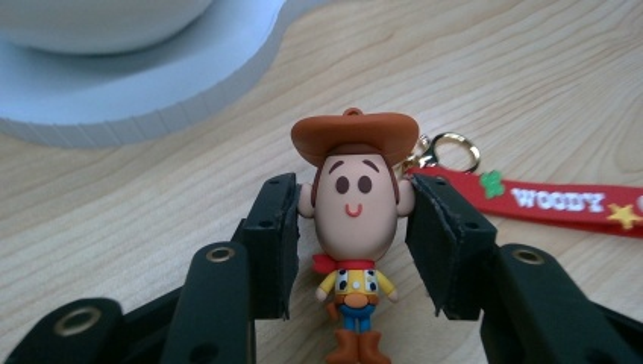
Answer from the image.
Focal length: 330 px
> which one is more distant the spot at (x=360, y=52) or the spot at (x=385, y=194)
The spot at (x=360, y=52).
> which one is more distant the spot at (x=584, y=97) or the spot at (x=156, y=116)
The spot at (x=584, y=97).
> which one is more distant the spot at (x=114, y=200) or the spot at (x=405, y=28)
The spot at (x=405, y=28).
